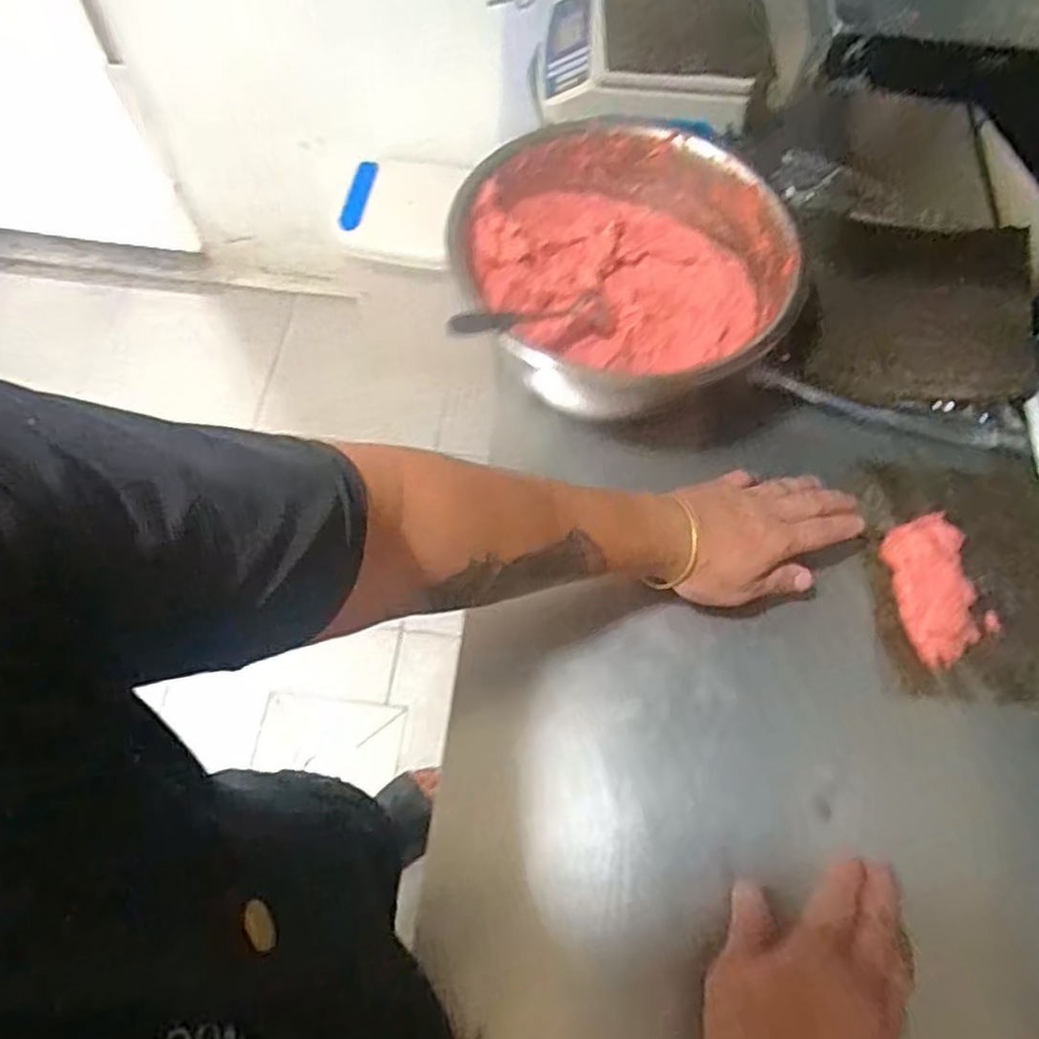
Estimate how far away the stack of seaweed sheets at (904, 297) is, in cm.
69.5
